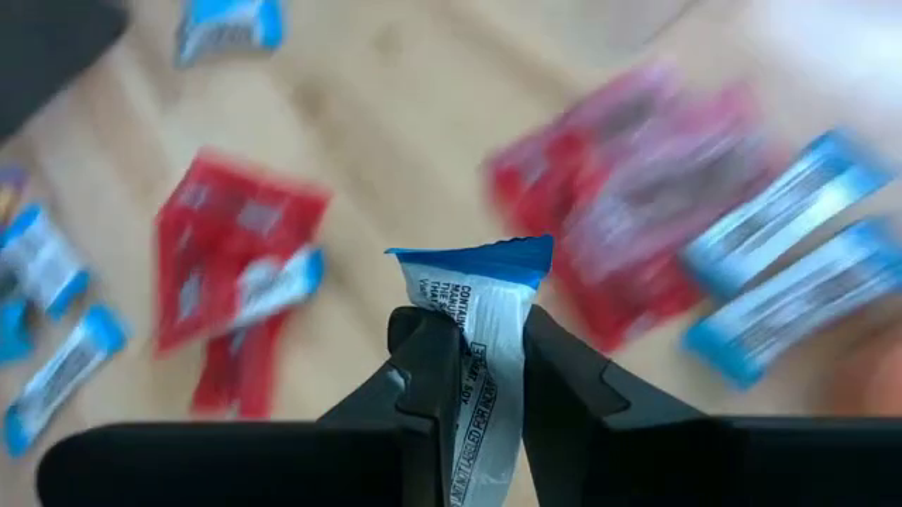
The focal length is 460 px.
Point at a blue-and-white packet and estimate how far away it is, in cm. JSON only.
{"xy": [227, 26], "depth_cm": 33.8}
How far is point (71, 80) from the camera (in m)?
0.371
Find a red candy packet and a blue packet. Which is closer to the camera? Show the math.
Red candy packet: pixel (627, 188), depth ≈ 22.8 cm
Blue packet: pixel (847, 273), depth ≈ 19.4 cm
Comparison: 19.4 < 22.8
Closer to the camera: blue packet
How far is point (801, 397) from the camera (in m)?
0.198
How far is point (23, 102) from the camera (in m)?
0.363
